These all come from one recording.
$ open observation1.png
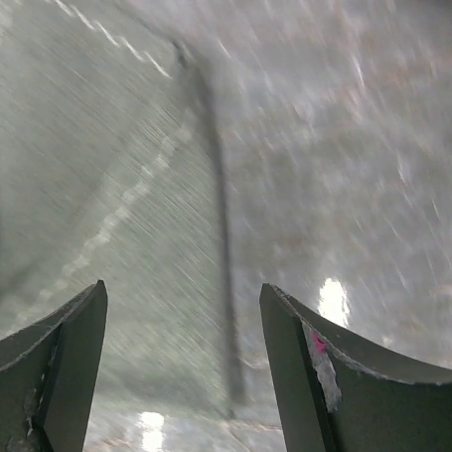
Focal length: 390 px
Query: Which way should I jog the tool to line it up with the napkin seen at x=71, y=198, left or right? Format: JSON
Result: {"result": "left"}
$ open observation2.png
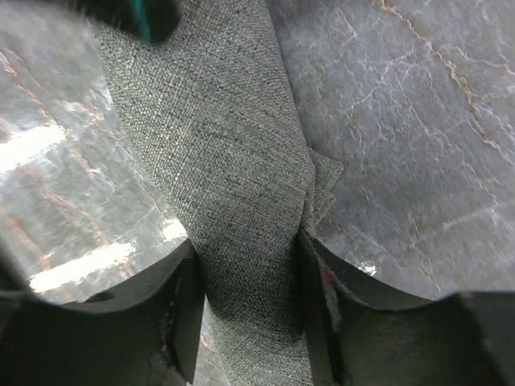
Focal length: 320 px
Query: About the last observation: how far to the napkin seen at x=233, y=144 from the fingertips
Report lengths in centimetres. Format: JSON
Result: {"result_cm": 5.2}
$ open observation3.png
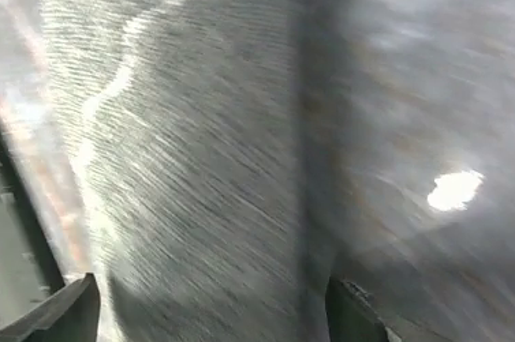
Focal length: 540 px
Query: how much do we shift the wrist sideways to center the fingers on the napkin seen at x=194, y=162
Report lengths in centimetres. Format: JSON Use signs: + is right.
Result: {"right_cm": -0.3}
